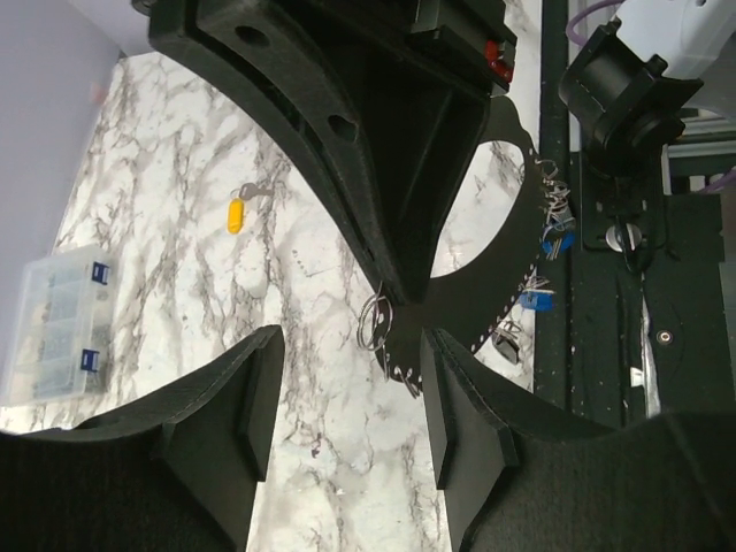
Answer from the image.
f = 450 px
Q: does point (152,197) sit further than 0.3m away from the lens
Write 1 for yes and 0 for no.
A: 1
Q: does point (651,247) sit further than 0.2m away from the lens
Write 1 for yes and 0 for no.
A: 1
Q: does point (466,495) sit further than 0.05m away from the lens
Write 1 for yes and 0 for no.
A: 1
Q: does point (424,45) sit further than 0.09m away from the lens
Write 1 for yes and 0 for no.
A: 1
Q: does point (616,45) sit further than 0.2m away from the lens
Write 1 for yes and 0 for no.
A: 1
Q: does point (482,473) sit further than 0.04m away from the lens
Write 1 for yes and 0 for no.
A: 1
